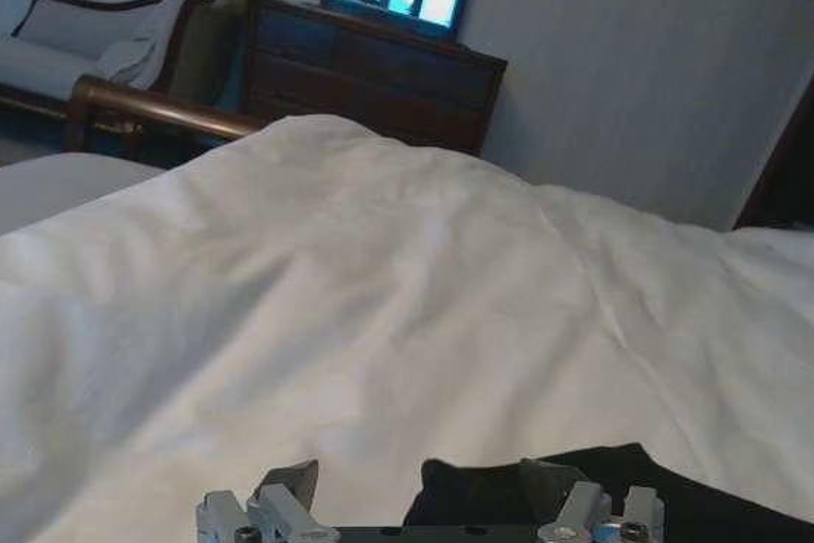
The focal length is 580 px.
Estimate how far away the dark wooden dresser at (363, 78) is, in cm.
257.1
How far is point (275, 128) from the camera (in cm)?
96.2
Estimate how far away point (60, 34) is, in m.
2.86
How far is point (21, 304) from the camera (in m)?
0.28
